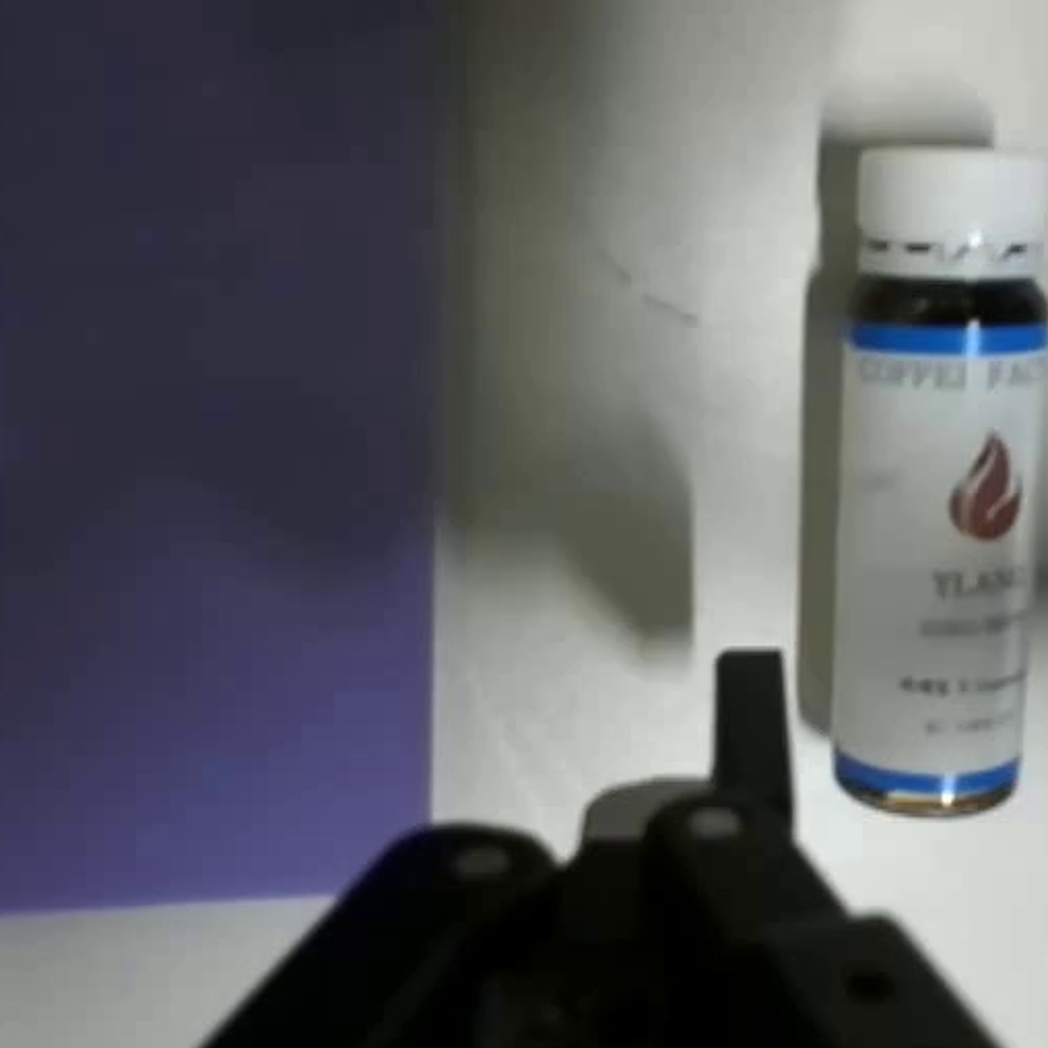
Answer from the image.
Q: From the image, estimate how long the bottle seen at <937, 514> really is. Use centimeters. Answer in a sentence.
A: The real-world length of the bottle seen at <937, 514> comes to approximately 8.0cm.
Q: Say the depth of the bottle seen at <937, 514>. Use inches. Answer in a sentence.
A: Seen from the camera, the bottle seen at <937, 514> lies at a depth of 7.0in.
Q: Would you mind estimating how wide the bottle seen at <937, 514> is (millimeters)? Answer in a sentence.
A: The real width of the bottle seen at <937, 514> is roughly 23mm.
